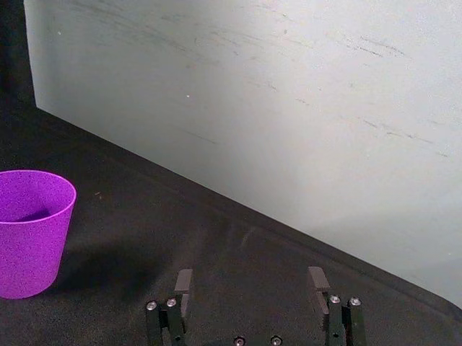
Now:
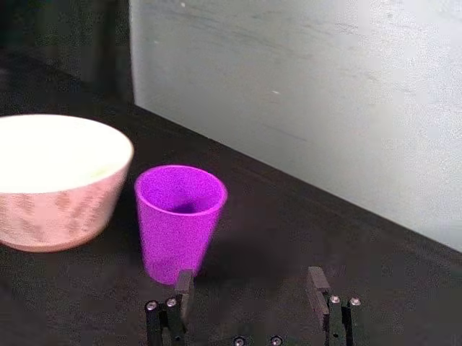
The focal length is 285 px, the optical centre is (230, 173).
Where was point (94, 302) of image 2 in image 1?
out of view
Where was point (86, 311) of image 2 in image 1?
out of view
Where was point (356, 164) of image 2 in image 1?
[262, 167]
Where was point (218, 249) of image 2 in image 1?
[86, 255]
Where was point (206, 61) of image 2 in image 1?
[115, 59]
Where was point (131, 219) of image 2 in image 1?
out of view
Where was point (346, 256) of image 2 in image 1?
[223, 256]
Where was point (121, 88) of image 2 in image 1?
[16, 80]
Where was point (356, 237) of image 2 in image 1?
[237, 237]
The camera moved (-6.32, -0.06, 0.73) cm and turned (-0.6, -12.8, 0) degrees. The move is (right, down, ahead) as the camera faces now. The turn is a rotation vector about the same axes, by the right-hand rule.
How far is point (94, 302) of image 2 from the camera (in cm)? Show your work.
In image 1: out of view, so can't triangulate
Depth by eye ≈ 21.8 cm
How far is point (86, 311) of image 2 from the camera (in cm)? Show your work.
In image 1: out of view, so can't triangulate
Depth by eye ≈ 21.2 cm
